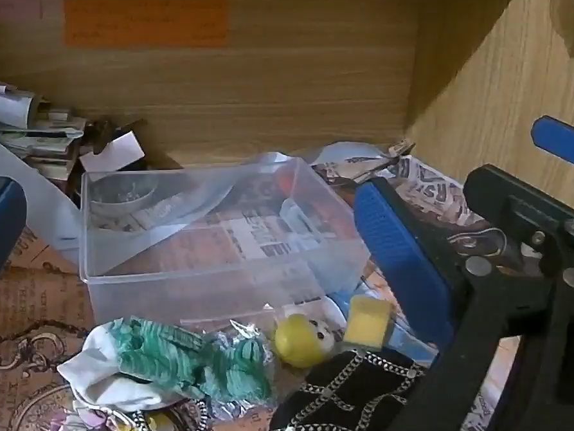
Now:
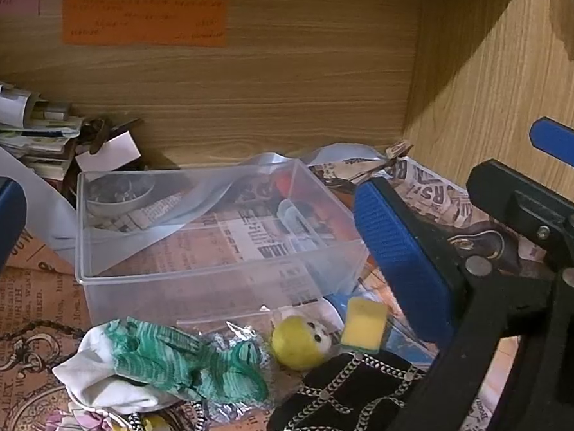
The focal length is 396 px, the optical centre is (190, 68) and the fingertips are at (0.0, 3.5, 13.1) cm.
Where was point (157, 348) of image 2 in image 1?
[161, 347]
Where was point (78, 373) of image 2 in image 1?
[82, 371]
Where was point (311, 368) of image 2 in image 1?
[313, 366]
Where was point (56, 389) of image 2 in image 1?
[60, 388]
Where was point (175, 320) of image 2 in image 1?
[178, 319]
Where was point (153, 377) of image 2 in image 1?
[157, 375]
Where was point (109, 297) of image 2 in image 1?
[113, 296]
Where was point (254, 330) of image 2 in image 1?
[257, 329]
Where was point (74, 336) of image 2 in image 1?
[78, 335]
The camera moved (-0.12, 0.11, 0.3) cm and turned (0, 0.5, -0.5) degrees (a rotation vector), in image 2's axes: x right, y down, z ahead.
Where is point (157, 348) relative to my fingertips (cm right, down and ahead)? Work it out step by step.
Same point in image 1: (161, 347)
Lens distortion: too large to triangulate
Depth ≈ 20.1 cm
Right of the camera ≈ -2.0 cm
Down from the camera ≈ 17.5 cm
Offset = (right, down, depth) − fingertips = (-2.0, 17.5, 20.1) − (0.0, 3.5, 13.1) = (-2.0, 14.0, 7.0) cm
If I closed now, would that point be between the fingertips? no
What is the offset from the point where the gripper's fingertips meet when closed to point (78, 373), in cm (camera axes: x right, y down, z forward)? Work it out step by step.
Same point in image 1: (82, 371)
Lens distortion: too large to triangulate
Depth ≈ 17.0 cm
Right of the camera ≈ -6.4 cm
Down from the camera ≈ 17.5 cm
Offset = (right, down, depth) − fingertips = (-6.4, 17.5, 17.0) − (0.0, 3.5, 13.1) = (-6.4, 14.0, 3.9) cm
If I closed now, would that point be between the fingertips? no
